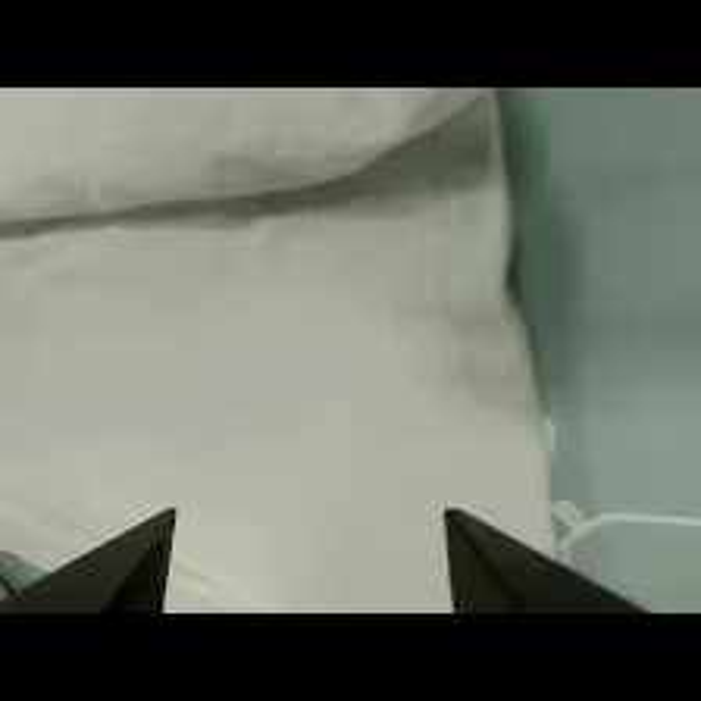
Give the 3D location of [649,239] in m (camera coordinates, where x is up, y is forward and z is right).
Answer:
(0.033, 0.156, 0.075)

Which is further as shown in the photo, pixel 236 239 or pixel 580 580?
pixel 236 239

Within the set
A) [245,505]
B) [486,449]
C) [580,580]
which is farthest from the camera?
[245,505]

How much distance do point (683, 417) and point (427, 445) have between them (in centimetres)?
7.4

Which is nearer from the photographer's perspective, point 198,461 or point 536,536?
point 536,536

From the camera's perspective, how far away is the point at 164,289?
26.7cm

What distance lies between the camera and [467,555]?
0.176 m

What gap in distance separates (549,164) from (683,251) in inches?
1.36

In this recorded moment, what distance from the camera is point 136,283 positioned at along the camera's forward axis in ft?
0.905

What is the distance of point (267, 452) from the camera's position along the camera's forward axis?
27.0 cm

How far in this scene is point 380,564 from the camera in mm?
257

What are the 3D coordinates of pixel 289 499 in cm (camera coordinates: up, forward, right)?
(-4.2, 27.3, -0.6)

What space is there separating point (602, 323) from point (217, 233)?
0.126 meters

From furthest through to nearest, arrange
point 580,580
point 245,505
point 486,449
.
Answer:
1. point 245,505
2. point 486,449
3. point 580,580

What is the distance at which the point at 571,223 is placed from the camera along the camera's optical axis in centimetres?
16.5

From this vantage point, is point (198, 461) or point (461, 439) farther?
point (198, 461)

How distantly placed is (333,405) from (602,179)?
11.1 cm

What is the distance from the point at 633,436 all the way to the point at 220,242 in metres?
0.139

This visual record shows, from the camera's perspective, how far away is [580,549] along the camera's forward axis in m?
0.201

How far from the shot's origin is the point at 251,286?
23.9 centimetres

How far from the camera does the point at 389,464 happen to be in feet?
0.765

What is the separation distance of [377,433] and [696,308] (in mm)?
102

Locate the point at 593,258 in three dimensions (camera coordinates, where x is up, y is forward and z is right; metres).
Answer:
(0.030, 0.165, 0.066)
